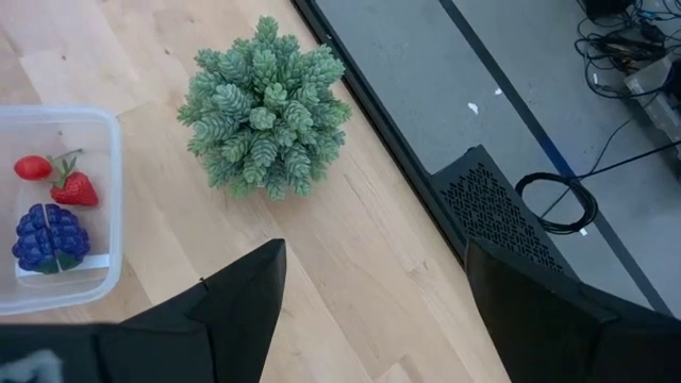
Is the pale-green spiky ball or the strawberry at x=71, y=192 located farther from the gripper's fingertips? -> the strawberry
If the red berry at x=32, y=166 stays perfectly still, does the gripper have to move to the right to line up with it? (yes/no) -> no
